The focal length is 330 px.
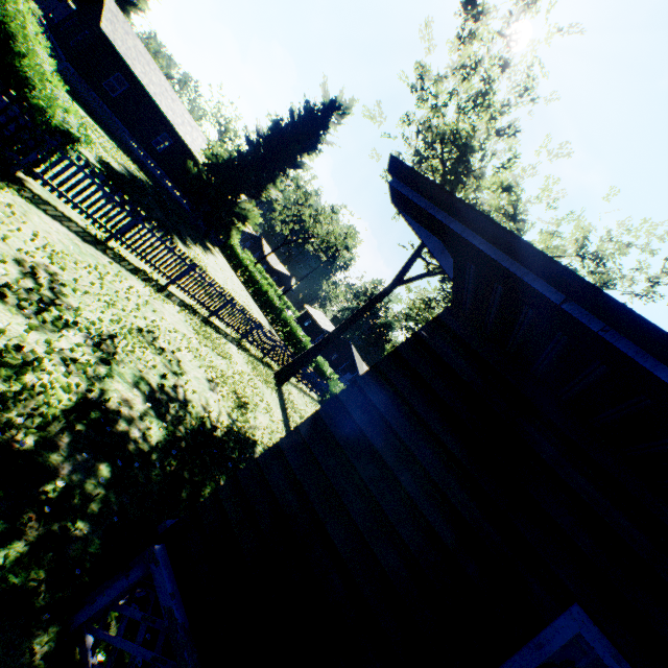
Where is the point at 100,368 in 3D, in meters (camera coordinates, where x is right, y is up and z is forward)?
(-4.00, -0.60, 5.73)

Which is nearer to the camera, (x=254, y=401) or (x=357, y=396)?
(x=357, y=396)

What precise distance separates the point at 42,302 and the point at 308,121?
33991 mm

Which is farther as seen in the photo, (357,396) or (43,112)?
(43,112)

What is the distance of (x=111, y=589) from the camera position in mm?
2965

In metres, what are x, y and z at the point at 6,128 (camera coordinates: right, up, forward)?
(-7.14, 4.47, 7.29)

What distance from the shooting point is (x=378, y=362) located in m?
3.12

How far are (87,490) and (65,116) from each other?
30.6ft

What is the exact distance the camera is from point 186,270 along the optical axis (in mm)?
12086

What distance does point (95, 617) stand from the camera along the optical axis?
9.90 ft

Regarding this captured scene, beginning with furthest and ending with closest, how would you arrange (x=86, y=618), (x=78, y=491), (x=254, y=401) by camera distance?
(x=254, y=401) > (x=78, y=491) > (x=86, y=618)

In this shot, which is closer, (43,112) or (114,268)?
(43,112)

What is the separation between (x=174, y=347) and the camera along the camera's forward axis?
9.09 m

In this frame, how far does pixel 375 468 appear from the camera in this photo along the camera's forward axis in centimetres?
275

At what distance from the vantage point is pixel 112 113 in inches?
1074

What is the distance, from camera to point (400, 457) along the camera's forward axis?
2732 mm

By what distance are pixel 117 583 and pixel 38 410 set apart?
8.01 ft

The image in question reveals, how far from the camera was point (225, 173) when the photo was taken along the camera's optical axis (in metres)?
32.7

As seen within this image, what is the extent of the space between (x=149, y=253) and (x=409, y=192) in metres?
11.0

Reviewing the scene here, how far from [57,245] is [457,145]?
14.7 meters

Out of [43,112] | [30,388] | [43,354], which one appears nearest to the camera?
[30,388]

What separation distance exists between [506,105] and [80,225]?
1749cm

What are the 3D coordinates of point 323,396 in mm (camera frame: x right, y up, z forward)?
(-877, -4971, 26734)
